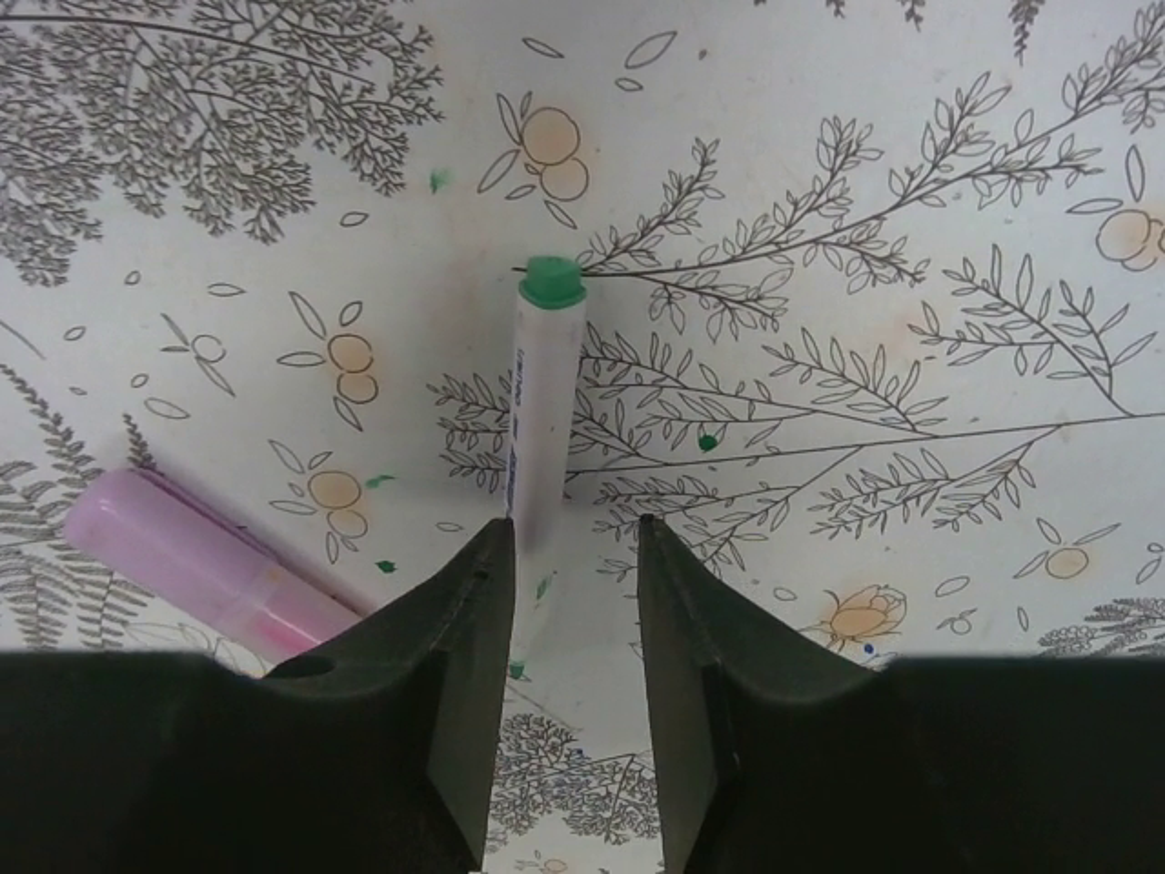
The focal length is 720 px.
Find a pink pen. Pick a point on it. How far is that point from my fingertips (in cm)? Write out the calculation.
Where the fingertips would meet: at (576, 537), depth ~ 14.9 cm
Pink pen: at (148, 528), depth ~ 15.8 cm
Forward = object depth - fingertip depth = 15.8 - 14.9 = 0.9 cm
Right of the fingertips ~ -9.6 cm
Down from the fingertips ~ 0.0 cm
Distance = sqrt(forward**2 + right**2 + down**2) = sqrt(0.9**2 + (-9.6)**2 + 0.0**2) = 9.6 cm
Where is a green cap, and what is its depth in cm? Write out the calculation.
Position in the image: (552, 286)
Opposite edges: (521, 283), (581, 283)
Apparent size = 581 - 521 = 60 px
Real size ~ 1.2 cm
Depth = focal length * real size / apparent size = 720 * 1.2 / 60 = 14.4 cm
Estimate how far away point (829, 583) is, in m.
0.173
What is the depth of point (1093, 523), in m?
0.159
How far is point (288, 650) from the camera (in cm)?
17.4
